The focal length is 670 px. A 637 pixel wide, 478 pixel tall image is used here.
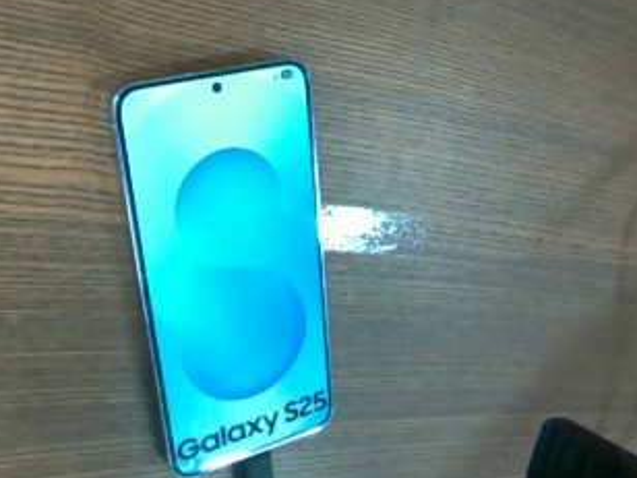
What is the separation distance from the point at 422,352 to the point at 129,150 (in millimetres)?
167

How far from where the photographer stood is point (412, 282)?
29.5cm

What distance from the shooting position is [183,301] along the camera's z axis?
226mm

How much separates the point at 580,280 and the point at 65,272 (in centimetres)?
25.7

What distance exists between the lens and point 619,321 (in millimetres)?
385

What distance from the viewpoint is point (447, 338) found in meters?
0.32

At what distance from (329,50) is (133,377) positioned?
13.7cm

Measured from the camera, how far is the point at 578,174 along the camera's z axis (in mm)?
336

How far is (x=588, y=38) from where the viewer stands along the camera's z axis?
0.32 m

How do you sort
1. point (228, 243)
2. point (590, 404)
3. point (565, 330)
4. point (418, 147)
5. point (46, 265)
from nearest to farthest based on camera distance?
point (46, 265) < point (228, 243) < point (418, 147) < point (565, 330) < point (590, 404)

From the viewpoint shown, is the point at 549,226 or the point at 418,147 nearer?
the point at 418,147

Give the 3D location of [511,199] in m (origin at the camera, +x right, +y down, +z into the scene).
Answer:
(0.084, -0.018, 0.316)

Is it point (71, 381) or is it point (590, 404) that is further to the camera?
point (590, 404)

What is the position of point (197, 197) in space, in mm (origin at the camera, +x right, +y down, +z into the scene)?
(-41, -14, 220)

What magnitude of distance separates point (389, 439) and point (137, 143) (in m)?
0.18

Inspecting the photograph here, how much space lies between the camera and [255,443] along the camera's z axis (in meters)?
0.26

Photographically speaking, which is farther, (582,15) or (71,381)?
(582,15)

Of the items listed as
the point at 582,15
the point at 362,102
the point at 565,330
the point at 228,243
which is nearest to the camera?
the point at 228,243

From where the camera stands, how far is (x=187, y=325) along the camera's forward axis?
229 mm

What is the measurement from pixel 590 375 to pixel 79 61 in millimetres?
312

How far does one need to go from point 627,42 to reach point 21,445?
1.030ft

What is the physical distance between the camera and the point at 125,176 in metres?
0.21

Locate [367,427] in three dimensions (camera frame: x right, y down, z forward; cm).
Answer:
(2.0, 8.2, 30.2)
